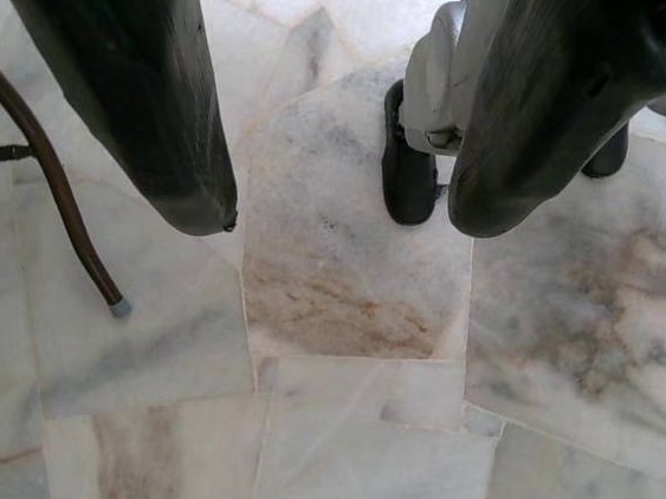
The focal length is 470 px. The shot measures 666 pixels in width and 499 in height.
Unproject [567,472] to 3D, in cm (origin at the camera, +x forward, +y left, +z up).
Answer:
(64.2, -32.5, -30.9)

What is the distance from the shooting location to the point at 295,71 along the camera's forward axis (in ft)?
2.159

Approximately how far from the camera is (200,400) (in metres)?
0.656

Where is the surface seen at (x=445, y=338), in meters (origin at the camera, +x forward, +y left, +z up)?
(0.659, -0.158, -0.125)

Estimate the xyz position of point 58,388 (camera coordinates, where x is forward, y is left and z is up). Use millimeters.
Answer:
(669, 397, -201)

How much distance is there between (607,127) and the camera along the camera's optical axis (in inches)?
3.66

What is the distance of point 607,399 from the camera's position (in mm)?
646

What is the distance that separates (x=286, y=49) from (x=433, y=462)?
0.612 metres

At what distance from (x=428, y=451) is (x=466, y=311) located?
0.670ft

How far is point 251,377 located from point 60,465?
0.314 m

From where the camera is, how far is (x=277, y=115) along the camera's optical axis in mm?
658

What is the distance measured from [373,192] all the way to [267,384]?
1.009ft

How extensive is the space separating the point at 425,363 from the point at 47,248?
0.567 metres

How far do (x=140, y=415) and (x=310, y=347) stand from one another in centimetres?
26.4

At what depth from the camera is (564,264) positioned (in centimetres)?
65.2

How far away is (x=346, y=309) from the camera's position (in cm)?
66.8

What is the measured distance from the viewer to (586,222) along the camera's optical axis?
2.137 ft

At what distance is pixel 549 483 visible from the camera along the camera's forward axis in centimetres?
64.1
